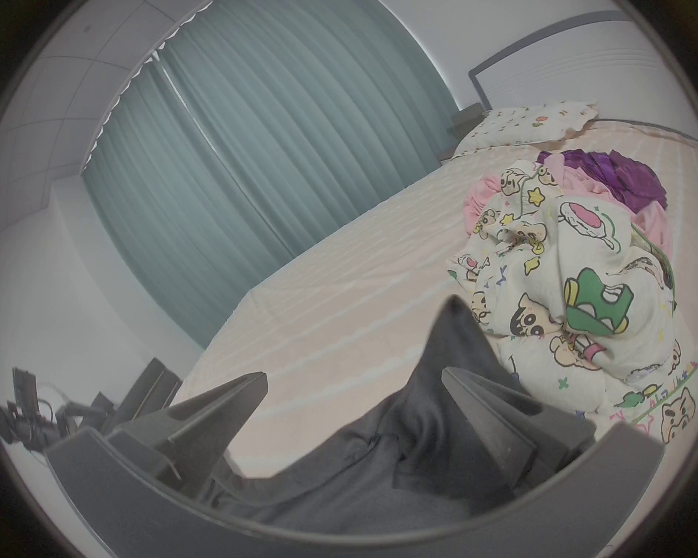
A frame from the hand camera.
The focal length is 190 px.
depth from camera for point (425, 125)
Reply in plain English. Point (425, 125) is at a depth of 1.128 m.
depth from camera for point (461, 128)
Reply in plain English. Point (461, 128) is at a depth of 1.044 m.
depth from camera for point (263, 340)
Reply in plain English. Point (263, 340) is at a depth of 0.452 m.
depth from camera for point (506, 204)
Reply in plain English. Point (506, 204) is at a depth of 0.206 m.
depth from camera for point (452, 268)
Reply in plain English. Point (452, 268) is at a depth of 0.249 m.
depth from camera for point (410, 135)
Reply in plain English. Point (410, 135) is at a depth of 1.151 m.
